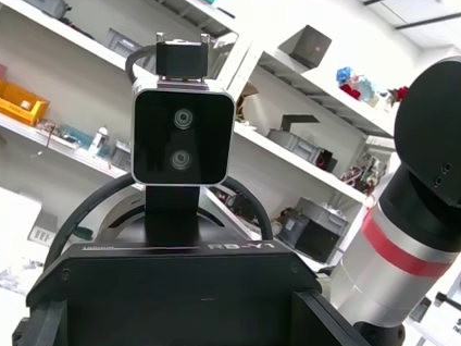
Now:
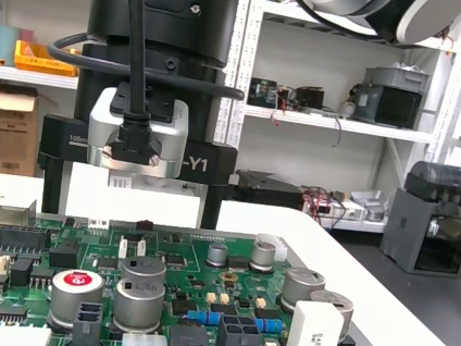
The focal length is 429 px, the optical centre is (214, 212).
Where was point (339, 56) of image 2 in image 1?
[281, 178]
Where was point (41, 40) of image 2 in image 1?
[12, 79]
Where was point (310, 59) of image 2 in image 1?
[255, 173]
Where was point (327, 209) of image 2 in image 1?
hidden
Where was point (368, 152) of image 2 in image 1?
hidden
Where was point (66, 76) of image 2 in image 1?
[24, 124]
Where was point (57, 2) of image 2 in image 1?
[39, 52]
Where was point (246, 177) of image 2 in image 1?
hidden
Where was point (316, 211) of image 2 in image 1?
hidden
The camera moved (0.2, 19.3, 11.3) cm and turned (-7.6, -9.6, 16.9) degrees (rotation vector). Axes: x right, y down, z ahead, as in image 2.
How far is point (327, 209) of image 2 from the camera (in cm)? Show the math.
Same point in image 1: hidden, so can't triangulate
Estimated depth ≈ 279.6 cm
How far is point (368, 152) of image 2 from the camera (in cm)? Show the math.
Same point in image 1: hidden, so can't triangulate
Estimated depth ≈ 301.6 cm
